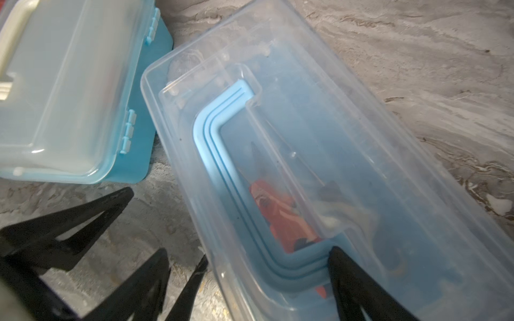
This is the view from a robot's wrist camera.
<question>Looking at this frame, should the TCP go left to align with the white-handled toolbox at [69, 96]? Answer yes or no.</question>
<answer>Yes</answer>
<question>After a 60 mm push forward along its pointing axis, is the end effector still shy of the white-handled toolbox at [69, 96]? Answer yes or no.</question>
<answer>Yes</answer>
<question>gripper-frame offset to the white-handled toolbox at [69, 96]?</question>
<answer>176 mm left, 60 mm up, 116 mm forward</answer>
